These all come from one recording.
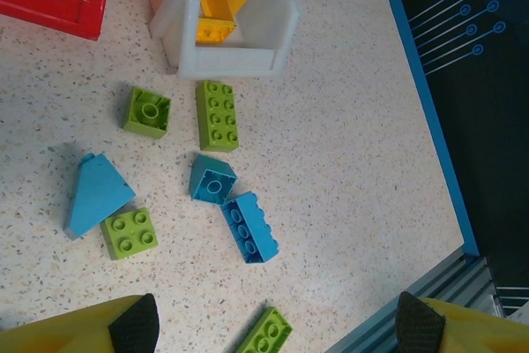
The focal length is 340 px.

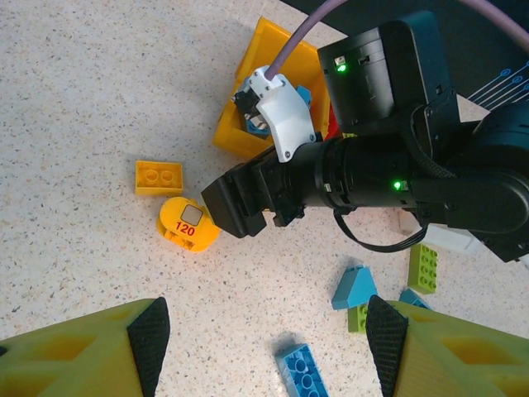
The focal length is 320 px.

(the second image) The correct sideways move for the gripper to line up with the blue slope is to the right.
